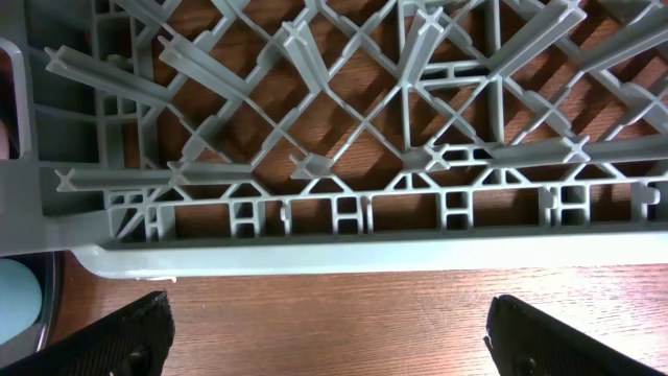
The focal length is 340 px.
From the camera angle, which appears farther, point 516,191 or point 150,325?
point 516,191

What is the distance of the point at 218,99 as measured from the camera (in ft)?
0.765

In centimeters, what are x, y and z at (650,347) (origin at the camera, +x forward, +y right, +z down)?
(21.8, 20.7, 10.4)

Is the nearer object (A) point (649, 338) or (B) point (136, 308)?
(B) point (136, 308)

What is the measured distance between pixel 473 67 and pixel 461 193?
0.254 ft

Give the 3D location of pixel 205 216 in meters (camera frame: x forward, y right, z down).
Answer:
(0.236, -0.088, 0.021)

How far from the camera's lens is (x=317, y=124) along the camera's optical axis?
0.229 metres

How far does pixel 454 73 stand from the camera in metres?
0.210

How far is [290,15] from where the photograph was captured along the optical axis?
0.227 m

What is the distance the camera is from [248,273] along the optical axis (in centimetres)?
20.5

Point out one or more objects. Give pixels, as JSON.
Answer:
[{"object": "blue cup", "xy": [13, 303]}]

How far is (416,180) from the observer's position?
21.8 centimetres

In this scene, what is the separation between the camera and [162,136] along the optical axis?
0.236m

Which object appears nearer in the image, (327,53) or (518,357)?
(518,357)

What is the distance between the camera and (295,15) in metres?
0.226

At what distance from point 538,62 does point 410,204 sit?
123 mm

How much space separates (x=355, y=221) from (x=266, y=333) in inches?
4.17

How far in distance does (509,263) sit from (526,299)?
1.90 inches
